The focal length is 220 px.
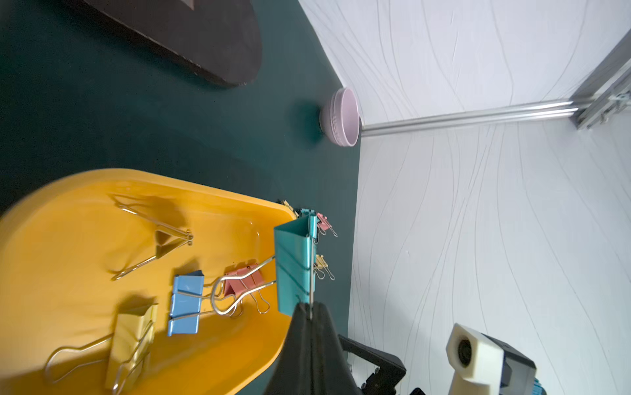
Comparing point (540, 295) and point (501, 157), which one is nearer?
point (540, 295)

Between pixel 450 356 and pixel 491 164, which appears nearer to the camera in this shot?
pixel 450 356

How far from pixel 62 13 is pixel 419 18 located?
498 millimetres

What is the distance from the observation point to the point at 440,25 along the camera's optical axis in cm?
42.3

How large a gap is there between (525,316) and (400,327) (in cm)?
28.4

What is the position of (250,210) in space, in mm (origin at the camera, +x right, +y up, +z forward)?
(-69, -20, 246)

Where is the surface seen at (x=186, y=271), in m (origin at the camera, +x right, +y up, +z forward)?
(-0.124, -0.074, 0.218)

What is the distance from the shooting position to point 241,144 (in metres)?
0.281

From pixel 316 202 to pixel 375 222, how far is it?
1.043 feet

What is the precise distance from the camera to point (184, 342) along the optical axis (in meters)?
0.217

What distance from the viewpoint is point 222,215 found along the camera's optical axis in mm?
249

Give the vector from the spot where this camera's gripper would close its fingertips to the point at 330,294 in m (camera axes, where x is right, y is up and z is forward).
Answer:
(0.042, -0.177, 0.427)

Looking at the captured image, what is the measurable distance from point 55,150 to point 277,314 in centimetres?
24.9

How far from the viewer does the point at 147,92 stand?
0.619ft

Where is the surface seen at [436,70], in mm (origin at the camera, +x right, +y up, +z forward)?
(290, 266, 517)

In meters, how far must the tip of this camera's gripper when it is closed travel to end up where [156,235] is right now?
0.169

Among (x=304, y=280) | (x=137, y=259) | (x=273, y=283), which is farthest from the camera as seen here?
(x=273, y=283)

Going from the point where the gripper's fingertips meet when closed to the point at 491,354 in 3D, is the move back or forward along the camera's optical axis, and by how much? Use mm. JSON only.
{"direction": "forward", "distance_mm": 65}

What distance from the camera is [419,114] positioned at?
0.663 meters

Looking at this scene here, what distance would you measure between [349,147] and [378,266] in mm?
347

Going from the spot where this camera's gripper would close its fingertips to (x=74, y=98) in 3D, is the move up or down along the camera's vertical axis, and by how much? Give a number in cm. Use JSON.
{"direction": "up", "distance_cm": 11.0}

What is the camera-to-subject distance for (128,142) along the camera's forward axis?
17.8 centimetres

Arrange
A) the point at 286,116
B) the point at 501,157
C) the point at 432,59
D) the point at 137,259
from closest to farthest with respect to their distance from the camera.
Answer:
the point at 137,259
the point at 286,116
the point at 432,59
the point at 501,157

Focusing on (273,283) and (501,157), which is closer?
(273,283)

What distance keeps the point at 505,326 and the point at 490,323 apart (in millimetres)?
30

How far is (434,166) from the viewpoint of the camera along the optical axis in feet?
2.168

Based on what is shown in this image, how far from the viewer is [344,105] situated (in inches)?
17.86
